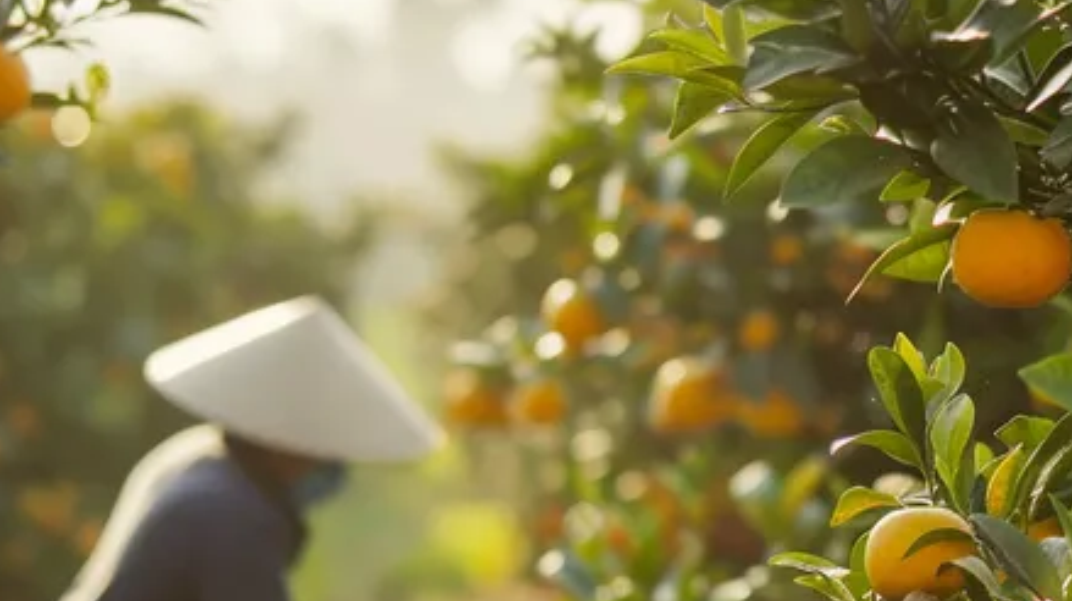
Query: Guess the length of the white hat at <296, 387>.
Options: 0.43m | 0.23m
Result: 0.43m
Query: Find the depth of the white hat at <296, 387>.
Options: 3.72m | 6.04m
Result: 3.72m
